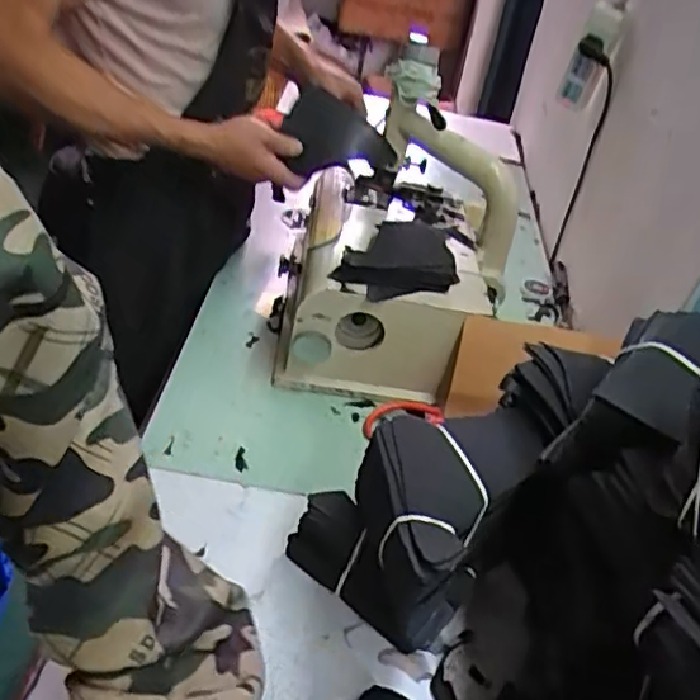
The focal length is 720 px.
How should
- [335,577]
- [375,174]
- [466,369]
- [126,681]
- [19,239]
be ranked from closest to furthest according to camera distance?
[19,239] < [126,681] < [335,577] < [466,369] < [375,174]

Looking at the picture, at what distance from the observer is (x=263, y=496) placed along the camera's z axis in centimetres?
71.9

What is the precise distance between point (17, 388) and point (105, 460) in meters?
0.070

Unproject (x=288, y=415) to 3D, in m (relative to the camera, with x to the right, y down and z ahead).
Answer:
(-0.069, 0.073, 0.814)

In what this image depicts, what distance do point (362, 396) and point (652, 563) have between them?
455 millimetres

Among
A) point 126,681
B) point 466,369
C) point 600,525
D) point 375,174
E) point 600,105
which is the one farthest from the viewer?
point 600,105

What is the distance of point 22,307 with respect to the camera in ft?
1.065

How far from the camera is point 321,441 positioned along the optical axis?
805mm

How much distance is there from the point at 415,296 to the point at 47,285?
0.518m

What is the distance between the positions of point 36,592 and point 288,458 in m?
0.389

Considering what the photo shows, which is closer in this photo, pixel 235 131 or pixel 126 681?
pixel 126 681

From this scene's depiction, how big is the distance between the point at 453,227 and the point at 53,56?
0.488 metres

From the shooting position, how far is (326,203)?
93.6 cm

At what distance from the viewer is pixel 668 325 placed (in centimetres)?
55.5

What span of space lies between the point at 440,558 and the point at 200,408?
389 mm

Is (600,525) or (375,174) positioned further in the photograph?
(375,174)

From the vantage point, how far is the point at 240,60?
838 millimetres

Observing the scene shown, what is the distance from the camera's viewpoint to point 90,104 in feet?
2.397

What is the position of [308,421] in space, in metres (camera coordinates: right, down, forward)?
(-0.046, 0.081, 0.815)

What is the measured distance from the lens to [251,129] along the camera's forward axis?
2.652 feet

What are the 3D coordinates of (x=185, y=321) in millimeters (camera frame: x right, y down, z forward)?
(-221, -38, 975)

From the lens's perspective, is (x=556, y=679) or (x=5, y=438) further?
(x=556, y=679)

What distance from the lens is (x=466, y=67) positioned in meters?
2.055
